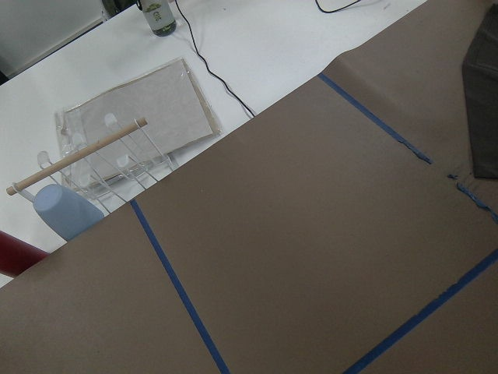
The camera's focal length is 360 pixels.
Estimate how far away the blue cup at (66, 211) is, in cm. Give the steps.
Actual size ≈ 9.2 cm
Endpoints: (41, 189), (86, 228)
Size in the image = √((86 − 41)² + (228 − 189)²) = 60 px
Distance from the camera = focal length × actual size ÷ size in the image = 360 × 9.2 ÷ 60 = 55.2 cm
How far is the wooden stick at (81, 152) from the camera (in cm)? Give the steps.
Actual size ≈ 26.0 cm
Endpoints: (7, 192), (145, 120)
Size in the image = √((145 − 7)² + (192 − 120)²) = 156 px
Distance from the camera = focal length × actual size ÷ size in the image = 360 × 26.0 ÷ 156 = 60.0 cm
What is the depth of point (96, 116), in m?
0.873
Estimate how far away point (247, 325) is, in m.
0.480
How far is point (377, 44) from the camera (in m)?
0.665
